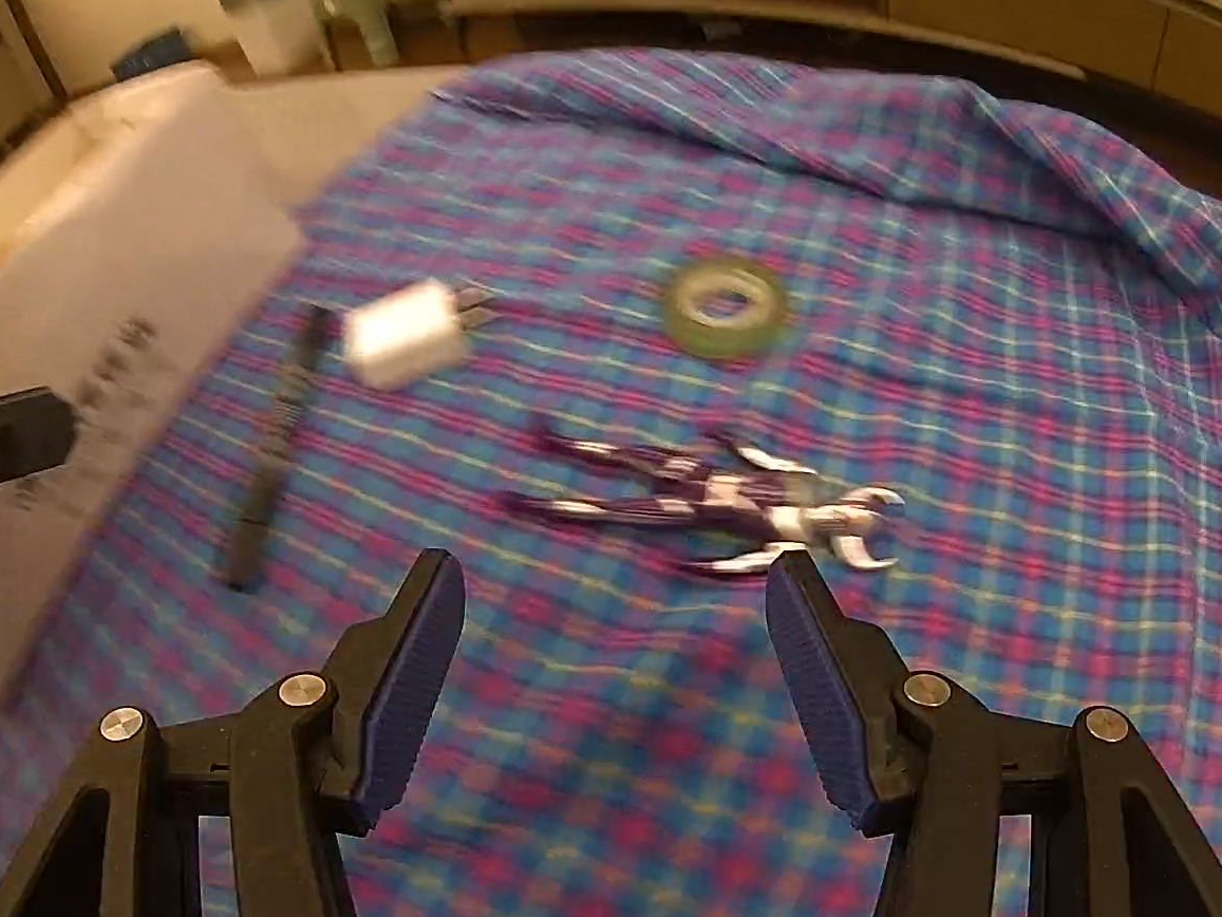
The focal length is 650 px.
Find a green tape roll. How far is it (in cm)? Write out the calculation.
Position in the image: (746, 329)
Edges: (662, 312), (788, 304)
Size in pixels = sqrt((788 - 662)^2 + (312 - 304)^2) = 126 px
Physical size: about 5.0 cm
Distance from the camera = focal length * physical size / size in pixels = 650 * 5.0 / 126 = 25.8 cm
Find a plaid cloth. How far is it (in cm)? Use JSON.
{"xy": [1155, 515], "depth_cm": 16.6}
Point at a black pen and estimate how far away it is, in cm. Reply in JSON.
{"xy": [252, 528], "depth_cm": 21.7}
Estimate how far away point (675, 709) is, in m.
0.166
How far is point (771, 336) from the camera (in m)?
0.239
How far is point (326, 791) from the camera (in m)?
0.060
